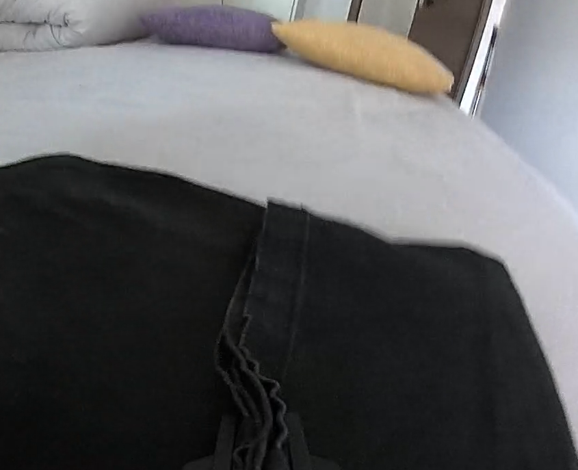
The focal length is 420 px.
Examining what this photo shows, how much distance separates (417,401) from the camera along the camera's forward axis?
0.18 meters

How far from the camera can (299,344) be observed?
0.18 metres

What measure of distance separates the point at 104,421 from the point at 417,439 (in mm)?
130

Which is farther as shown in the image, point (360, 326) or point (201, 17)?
point (201, 17)

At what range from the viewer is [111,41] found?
3.367 feet

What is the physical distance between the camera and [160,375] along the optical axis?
0.502ft

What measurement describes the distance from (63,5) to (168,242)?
1054 millimetres

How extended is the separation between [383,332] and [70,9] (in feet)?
3.70

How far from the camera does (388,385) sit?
0.18 meters

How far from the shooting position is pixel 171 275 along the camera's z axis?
20.0 centimetres

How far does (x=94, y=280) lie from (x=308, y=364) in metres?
0.11

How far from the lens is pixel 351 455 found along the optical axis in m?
0.15

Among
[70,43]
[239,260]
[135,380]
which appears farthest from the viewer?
[70,43]

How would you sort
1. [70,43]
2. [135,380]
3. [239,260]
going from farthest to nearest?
1. [70,43]
2. [239,260]
3. [135,380]

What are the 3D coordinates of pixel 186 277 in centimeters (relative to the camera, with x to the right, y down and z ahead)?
(-5.0, 2.0, 20.0)

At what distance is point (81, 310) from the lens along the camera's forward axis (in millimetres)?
173

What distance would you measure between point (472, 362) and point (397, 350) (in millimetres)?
49

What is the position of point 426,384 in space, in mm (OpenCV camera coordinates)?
(68, 70, 187)

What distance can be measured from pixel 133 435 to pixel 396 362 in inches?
4.93

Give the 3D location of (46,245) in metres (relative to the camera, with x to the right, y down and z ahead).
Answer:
(-0.130, 0.001, 0.202)

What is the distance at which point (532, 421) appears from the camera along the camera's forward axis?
184 mm

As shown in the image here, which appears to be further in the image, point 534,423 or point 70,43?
point 70,43
